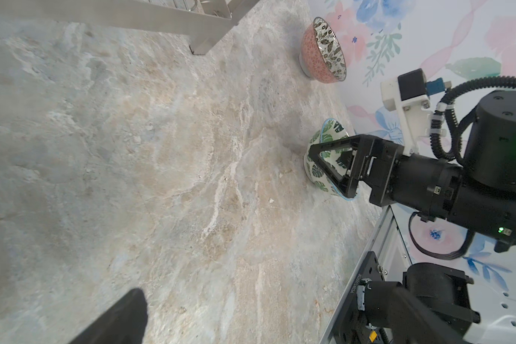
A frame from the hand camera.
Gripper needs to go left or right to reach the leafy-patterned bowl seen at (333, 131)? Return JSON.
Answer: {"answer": "right"}
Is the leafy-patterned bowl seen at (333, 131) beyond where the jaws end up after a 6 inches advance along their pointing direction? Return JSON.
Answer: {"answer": true}
